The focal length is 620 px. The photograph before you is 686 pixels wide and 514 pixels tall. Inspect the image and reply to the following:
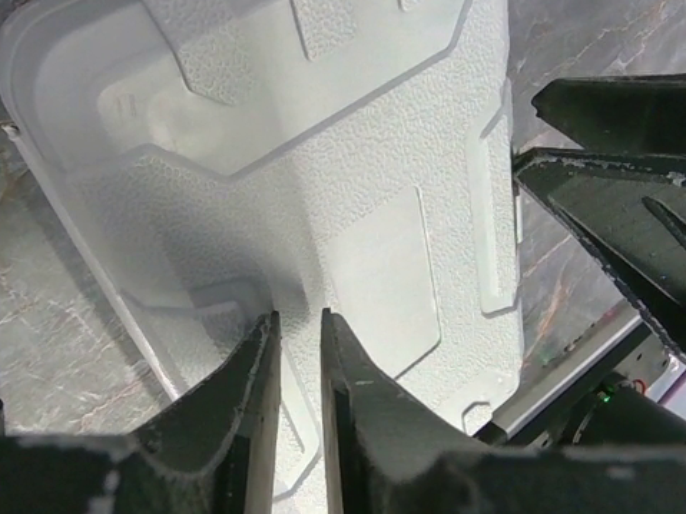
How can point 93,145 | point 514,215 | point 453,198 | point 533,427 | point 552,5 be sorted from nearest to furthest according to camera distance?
point 93,145, point 453,198, point 514,215, point 552,5, point 533,427

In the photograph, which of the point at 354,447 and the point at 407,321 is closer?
the point at 354,447

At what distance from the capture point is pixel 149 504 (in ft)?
0.11

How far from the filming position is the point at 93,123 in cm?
10.5

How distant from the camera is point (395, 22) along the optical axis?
13.3 cm

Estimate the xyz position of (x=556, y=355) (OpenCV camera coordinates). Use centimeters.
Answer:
(12.8, 5.9, 38.2)

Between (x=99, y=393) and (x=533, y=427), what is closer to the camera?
(x=99, y=393)

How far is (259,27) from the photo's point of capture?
4.51 inches

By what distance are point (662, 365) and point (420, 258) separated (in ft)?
1.24

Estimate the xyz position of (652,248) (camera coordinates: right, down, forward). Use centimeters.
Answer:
(9.1, -0.3, 18.9)

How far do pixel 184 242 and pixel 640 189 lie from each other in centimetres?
12.8

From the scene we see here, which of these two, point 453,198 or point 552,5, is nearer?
point 453,198

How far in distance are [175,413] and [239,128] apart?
0.193 ft

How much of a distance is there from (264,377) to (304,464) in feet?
0.29

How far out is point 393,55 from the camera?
0.447ft

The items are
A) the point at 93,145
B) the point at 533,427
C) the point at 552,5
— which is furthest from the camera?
the point at 533,427

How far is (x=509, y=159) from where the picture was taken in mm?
180

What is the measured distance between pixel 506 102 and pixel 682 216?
0.198ft

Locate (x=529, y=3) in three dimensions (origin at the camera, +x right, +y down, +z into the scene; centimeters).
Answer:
(6.8, -9.4, 23.2)

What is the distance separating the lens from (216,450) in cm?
7.0

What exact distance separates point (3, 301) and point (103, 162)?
2.78 inches

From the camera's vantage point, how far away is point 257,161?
126mm

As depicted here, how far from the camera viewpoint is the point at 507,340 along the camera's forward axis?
0.726 feet
